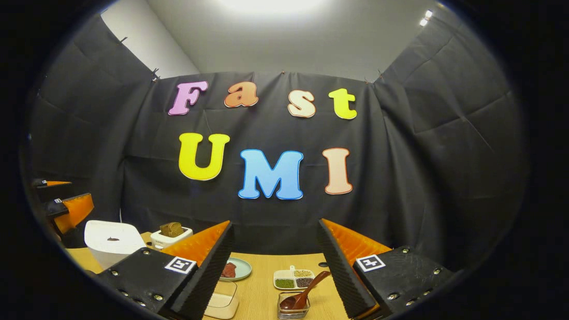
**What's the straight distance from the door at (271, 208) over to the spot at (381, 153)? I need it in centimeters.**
I don't see the door anywhere in the frame.

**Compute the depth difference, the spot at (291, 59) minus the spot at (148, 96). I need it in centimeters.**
117.7 cm

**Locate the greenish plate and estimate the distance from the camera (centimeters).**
(237, 270), 53.9 cm

